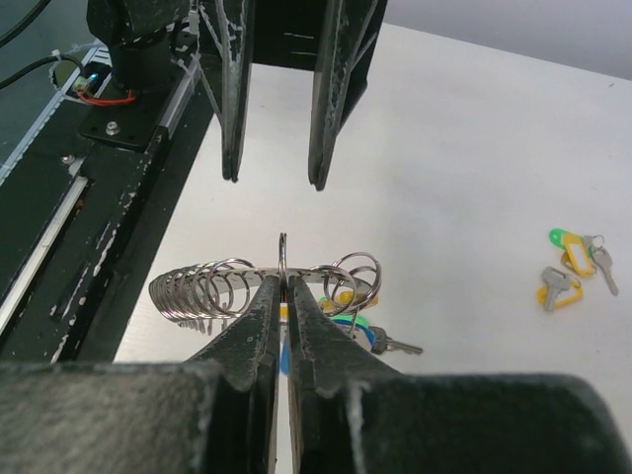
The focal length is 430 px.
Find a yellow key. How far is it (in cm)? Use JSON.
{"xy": [574, 247], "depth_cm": 43.2}
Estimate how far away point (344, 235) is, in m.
0.413
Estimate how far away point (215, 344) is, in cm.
9.0
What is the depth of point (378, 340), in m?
0.359
